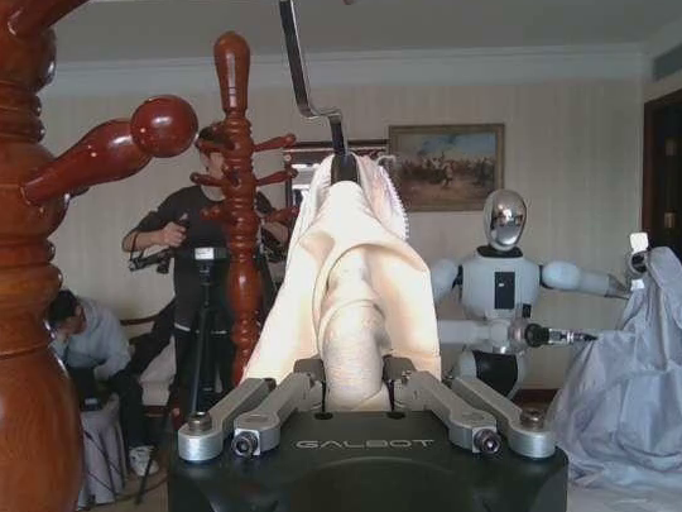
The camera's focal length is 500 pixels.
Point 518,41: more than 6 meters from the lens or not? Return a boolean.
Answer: False
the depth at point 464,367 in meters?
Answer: 2.0
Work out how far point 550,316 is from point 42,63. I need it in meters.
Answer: 3.8
